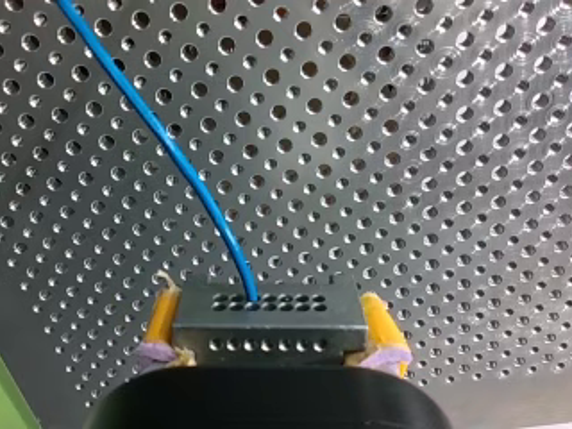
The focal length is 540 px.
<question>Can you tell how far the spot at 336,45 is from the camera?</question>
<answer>0.282 m</answer>
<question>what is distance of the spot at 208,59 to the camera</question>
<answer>0.284 m</answer>
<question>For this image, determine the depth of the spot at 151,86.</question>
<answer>0.290 m</answer>
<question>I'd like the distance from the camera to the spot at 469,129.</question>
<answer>0.307 m</answer>
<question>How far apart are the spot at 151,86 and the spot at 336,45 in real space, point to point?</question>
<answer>0.101 m</answer>
